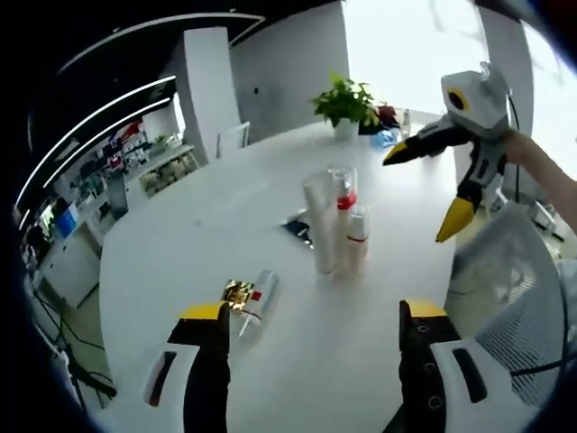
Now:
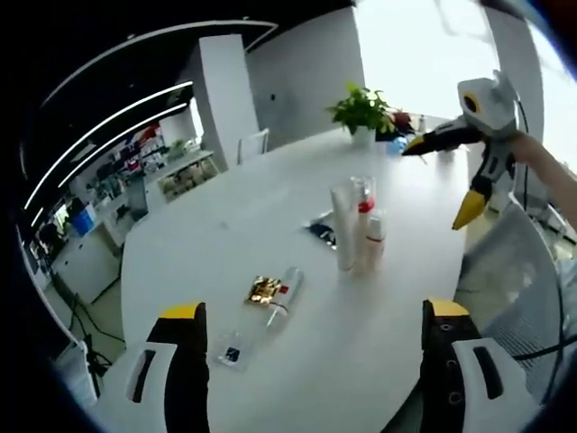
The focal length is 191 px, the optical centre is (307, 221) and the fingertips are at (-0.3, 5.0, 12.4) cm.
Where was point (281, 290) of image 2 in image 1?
[253, 296]
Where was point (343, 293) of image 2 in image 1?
[324, 298]
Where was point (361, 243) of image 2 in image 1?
[341, 243]
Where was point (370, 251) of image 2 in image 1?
[351, 252]
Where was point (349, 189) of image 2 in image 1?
[325, 182]
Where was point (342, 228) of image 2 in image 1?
[318, 227]
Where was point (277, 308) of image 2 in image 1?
[250, 316]
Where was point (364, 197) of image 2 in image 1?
[344, 191]
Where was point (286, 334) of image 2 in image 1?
[261, 343]
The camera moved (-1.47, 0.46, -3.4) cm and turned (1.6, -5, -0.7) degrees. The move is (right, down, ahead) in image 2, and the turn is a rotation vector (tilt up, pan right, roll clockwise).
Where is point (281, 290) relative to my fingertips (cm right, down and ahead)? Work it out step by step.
In image 1: (253, 296)
Lens distortion: too large to triangulate
Depth ≈ 30.4 cm
Right of the camera ≈ -4.3 cm
Down from the camera ≈ 11.4 cm
Offset = (right, down, depth) - fingertips = (-4.3, 11.4, 30.4) - (-0.3, 5.0, 12.4) = (-4.0, 6.4, 18.0) cm
Would the fingertips close on that exact spot? no
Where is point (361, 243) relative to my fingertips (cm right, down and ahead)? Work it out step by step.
In image 1: (341, 243)
Lens distortion: small
Corrected for the turn = (341, 243) rotated by (-1.6, 5, 0.7) degrees = (358, 249)
Disparity in y = 249 - 243 = 6 px, too small to triangulate
Depth ≈ 30.3 cm
Right of the camera ≈ 8.8 cm
Down from the camera ≈ 3.5 cm
Offset = (right, down, depth) - fingertips = (8.8, 3.5, 30.3) - (-0.3, 5.0, 12.4) = (9.1, -1.5, 17.9) cm
Would the fingertips close on that exact spot? no
